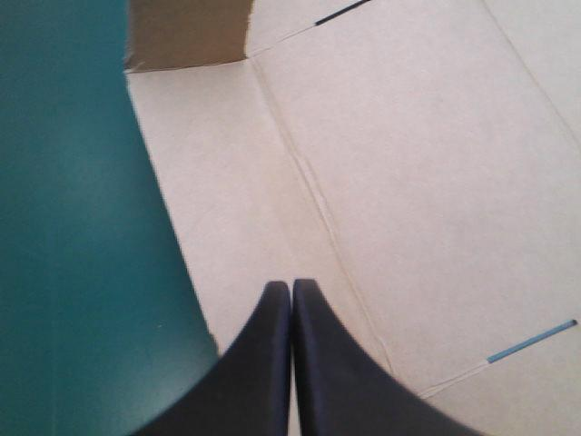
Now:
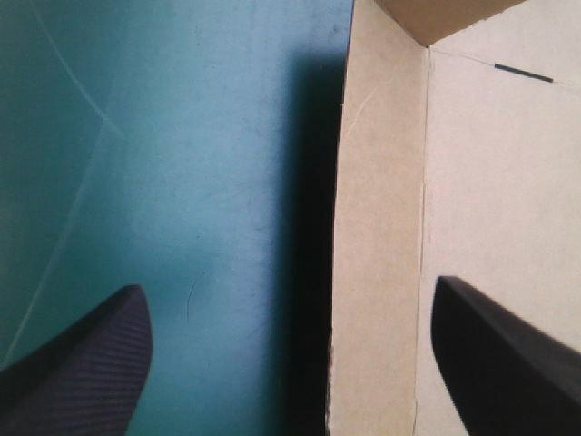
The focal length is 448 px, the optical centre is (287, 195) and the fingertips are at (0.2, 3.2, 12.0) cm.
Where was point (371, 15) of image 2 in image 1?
[156, 83]
